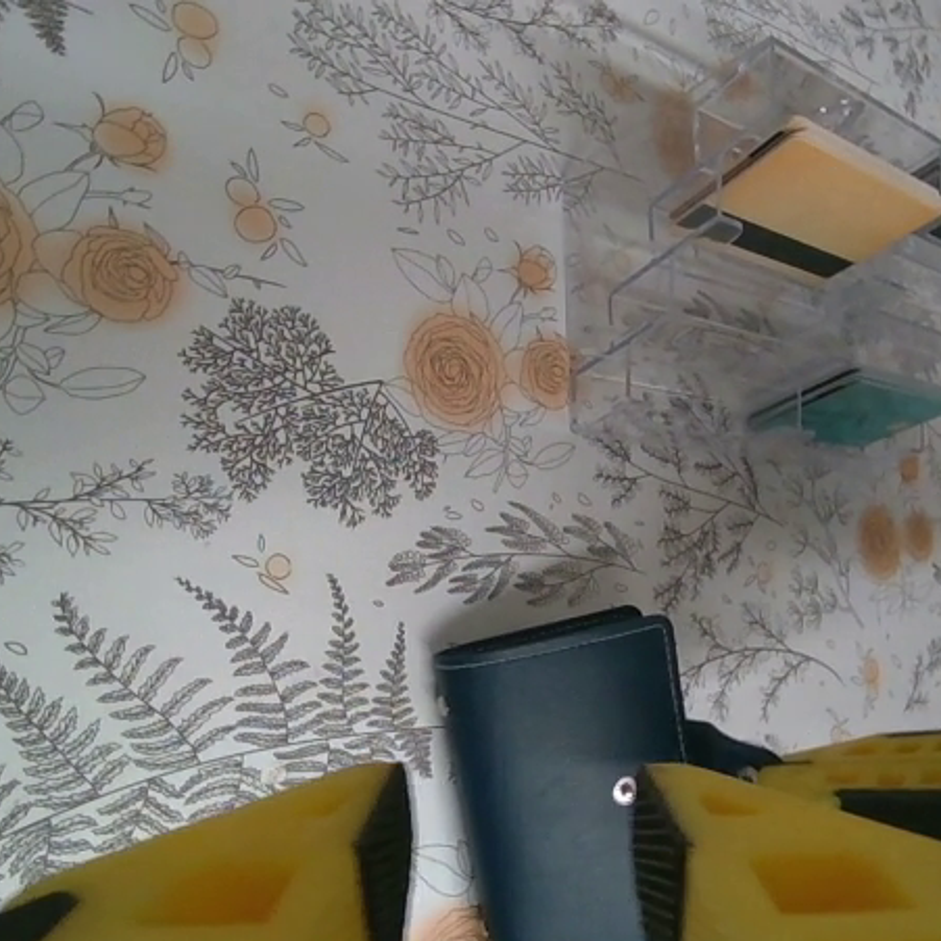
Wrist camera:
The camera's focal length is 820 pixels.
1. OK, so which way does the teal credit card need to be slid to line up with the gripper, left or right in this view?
left
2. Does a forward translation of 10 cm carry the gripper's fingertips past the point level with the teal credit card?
Nope
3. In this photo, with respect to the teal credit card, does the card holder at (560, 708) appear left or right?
left
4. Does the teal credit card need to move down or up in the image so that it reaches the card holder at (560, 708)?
down
